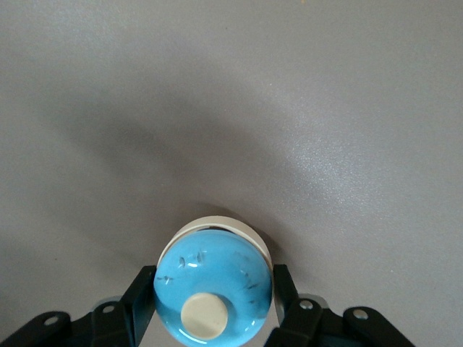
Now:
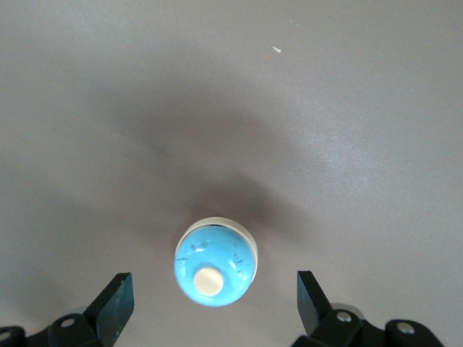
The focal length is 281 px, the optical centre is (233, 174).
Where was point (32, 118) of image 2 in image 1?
out of view
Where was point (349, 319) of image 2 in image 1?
on the gripper
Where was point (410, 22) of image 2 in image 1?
out of view
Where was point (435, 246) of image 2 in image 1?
out of view
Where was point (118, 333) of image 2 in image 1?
on the gripper
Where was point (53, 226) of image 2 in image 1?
out of view
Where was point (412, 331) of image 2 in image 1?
on the gripper
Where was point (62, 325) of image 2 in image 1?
on the gripper
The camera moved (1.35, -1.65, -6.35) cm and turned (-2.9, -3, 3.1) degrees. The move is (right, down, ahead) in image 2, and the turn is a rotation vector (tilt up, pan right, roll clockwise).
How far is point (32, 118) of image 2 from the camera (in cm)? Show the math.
Match in image 1: out of view, so can't triangulate
Estimated depth ≈ 22.1 cm
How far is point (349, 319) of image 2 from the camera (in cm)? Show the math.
Match in image 1: it moves with the camera, so can't triangulate
Estimated depth ≈ 10.1 cm
